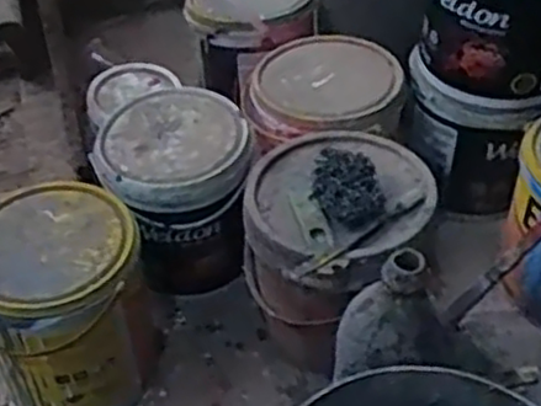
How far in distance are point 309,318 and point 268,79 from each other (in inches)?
11.97

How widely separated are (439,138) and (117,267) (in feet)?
1.470

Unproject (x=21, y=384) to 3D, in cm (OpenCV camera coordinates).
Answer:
(-26.0, 19.1, 85.3)

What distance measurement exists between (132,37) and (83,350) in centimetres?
86.3

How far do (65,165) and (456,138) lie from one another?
20.12 inches

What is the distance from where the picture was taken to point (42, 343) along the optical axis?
2.543ft

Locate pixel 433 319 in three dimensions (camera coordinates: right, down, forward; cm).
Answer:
(12.6, 9.1, 66.3)

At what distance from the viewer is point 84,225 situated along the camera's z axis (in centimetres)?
82.4

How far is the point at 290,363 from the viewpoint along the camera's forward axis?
93.5 cm

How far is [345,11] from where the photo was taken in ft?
3.918

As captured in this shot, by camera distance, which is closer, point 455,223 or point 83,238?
point 83,238

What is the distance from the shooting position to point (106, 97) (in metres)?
1.148

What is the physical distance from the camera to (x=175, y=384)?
3.049ft

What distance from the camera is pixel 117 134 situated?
951mm

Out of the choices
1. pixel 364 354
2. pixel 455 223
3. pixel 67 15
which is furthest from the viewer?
pixel 67 15

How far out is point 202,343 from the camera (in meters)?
0.974

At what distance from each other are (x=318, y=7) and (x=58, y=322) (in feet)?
1.959

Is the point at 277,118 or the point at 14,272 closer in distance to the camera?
the point at 14,272

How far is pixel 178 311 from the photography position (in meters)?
1.009

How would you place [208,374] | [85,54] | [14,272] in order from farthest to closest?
[85,54], [208,374], [14,272]

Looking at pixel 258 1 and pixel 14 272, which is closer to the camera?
pixel 14 272

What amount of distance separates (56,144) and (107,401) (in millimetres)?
415

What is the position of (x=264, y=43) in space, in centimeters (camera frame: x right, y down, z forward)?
(-0.8, -21.6, 111.2)
